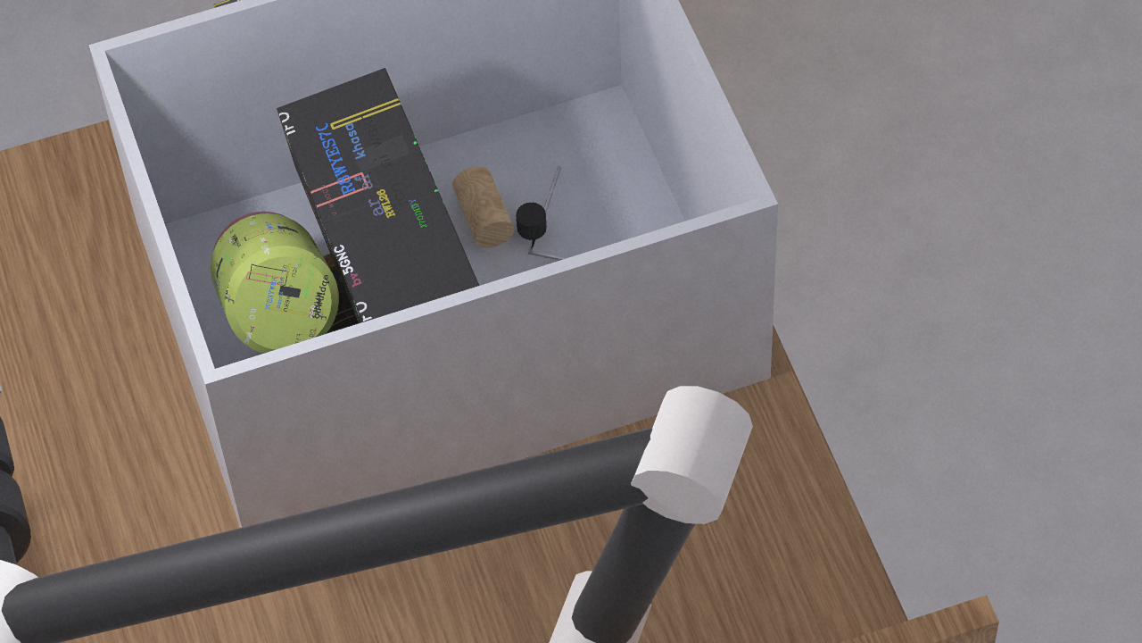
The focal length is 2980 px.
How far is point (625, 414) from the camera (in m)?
2.155
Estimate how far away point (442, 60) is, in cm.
223.1
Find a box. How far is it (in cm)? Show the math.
Position in the image: (375, 197)
Opposite edges: (318, 221), (431, 175)
Span in pixels = √((431 - 318)² + (221 - 175)²) = 122 px
True span ≈ 8.4 cm
Distance from the camera = focal length × true span / span in pixels = 2980 × 8.4 / 122 = 205.2 cm
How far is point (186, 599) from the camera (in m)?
1.803
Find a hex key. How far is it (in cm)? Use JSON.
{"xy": [545, 208], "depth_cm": 226.8}
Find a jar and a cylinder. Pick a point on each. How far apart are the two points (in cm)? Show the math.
Jar: pixel (273, 281), depth ≈ 201.6 cm
Cylinder: pixel (483, 206), depth ≈ 223.6 cm
Gap in the image plane ≈ 14.8 cm
Depth gap = 223.6 - 201.6 = 22.0 cm
Total distance = √(gap in the image plane² + depth gap²) = √(14.8² + 22.0²) = 26.5 cm
